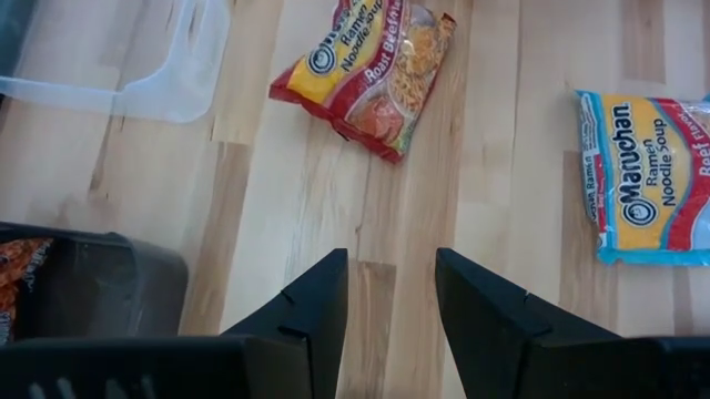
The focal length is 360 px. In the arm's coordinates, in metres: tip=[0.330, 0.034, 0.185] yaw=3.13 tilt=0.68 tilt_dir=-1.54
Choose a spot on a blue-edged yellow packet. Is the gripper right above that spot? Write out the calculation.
Blue-edged yellow packet: at (650, 176)
Going straight down, the gripper lands at: (378, 304)
Error right in the image ≈ 0.205 m
Error up in the image ≈ 0.088 m
Image right, in the arm's axes = (cos(yaw), sin(yaw)) = (cos(3.13), sin(3.13)) = (-1.000, 0.012)
Image up, in the arm's axes = (-sin(yaw), cos(yaw)) = (-0.012, -1.000)
Move = error right × image right + error up × image up = 0.205 × (-1.000, 0.012) + 0.088 × (-0.012, -1.000) = (-0.206, -0.086) m
Goal = tip + move = (0.330, 0.034) + (-0.206, -0.086) = (0.124, -0.052) m
Distance to move = √((-0.206)² + (-0.086)²) = 0.223 m
Lined up (within 0.02 m)? 0.223 ≥ 0.02, so no
